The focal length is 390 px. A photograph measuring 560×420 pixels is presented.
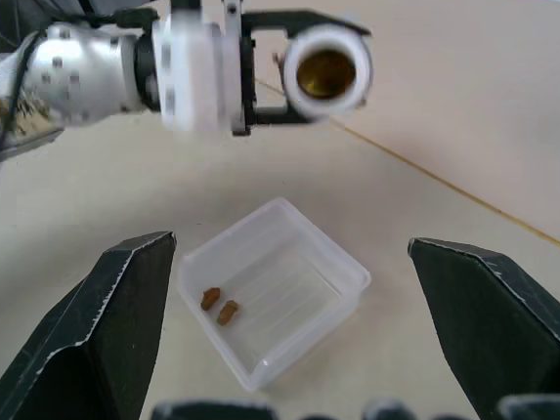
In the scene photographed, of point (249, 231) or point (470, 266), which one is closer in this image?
point (470, 266)

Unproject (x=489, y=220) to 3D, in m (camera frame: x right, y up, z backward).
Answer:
(0.166, -0.008, -0.313)

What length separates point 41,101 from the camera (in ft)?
0.768

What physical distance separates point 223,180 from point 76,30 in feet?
0.589

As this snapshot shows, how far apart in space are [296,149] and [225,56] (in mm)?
189

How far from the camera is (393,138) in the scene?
0.388 metres

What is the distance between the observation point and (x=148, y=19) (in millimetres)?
233

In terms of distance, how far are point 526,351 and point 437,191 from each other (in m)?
0.291

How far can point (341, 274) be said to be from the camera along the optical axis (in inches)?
11.46

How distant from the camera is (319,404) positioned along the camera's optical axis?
23.8 cm

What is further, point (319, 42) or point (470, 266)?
point (319, 42)

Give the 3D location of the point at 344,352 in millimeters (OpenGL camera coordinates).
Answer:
(43, -94, -259)

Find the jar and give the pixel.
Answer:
(327,67)

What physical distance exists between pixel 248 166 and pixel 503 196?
225 millimetres

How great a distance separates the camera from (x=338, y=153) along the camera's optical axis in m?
0.382

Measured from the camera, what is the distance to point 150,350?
0.081 m

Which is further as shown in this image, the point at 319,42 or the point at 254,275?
the point at 254,275

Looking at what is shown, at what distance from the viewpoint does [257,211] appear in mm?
317
